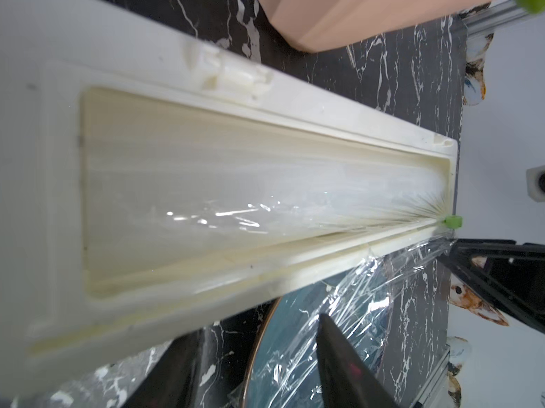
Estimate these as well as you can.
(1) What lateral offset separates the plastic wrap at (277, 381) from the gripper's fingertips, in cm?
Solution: 1.3 cm right
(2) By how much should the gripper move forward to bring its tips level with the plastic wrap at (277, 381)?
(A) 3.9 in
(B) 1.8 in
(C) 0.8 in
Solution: B
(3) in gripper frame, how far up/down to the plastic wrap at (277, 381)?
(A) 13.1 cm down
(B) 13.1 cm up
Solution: A
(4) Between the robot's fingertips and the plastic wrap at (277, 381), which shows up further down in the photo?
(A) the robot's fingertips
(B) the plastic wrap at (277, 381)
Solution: B
